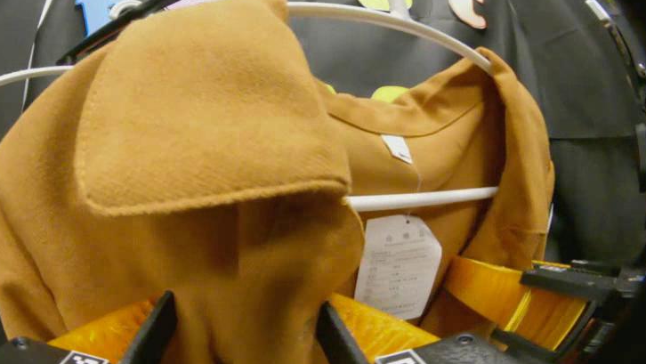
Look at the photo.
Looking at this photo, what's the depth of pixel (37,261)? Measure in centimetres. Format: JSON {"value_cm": 6.4}
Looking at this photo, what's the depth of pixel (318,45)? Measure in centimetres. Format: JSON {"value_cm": 63.1}
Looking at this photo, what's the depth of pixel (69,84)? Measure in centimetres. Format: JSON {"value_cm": 6.1}
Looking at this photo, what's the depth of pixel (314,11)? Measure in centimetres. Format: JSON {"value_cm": 9.8}
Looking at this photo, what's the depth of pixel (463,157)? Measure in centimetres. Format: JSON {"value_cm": 15.2}
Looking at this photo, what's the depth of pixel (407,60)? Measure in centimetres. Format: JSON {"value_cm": 66.9}
